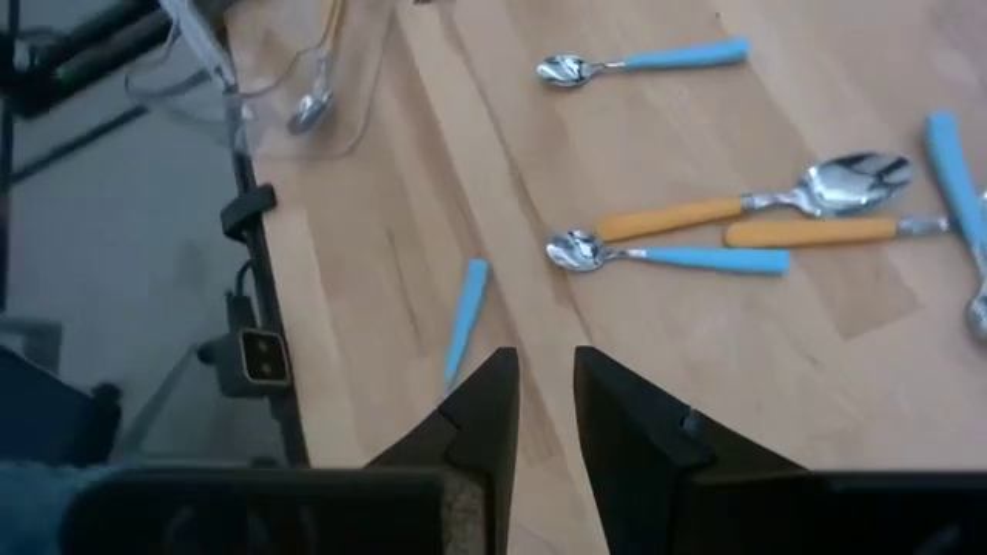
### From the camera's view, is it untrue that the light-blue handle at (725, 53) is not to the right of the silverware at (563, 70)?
Yes

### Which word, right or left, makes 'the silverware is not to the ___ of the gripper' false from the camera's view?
Right

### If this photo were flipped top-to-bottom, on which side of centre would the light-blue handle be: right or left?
Right

